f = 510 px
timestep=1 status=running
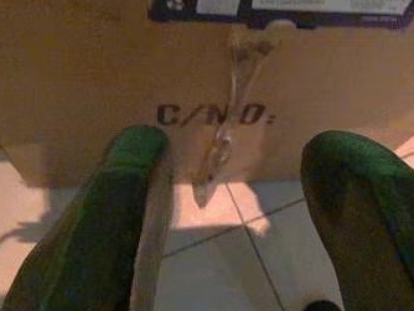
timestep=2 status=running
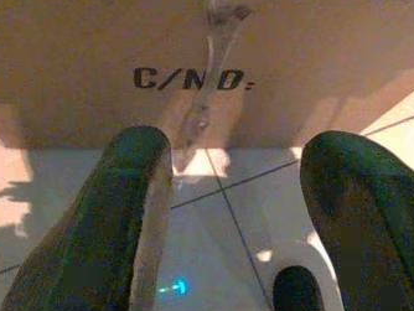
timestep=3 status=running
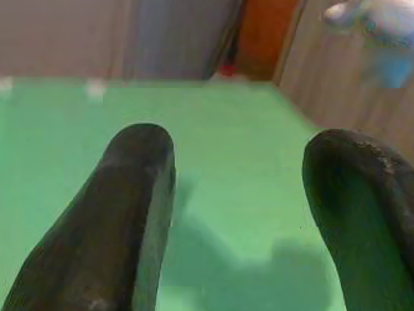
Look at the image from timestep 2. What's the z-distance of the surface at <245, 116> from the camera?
23.1 in
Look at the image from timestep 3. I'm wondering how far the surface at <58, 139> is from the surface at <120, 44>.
26.0 in
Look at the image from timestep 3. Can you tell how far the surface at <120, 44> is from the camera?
41.3 in
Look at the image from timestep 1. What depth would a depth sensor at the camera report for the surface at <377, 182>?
2.9 in
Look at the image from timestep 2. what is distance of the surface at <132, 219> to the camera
2.7 in
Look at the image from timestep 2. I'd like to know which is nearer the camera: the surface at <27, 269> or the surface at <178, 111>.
the surface at <27, 269>
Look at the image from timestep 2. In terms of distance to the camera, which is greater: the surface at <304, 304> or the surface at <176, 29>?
the surface at <304, 304>
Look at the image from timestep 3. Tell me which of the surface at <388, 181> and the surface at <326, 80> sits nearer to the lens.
the surface at <388, 181>
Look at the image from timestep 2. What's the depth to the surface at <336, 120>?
24.0 in
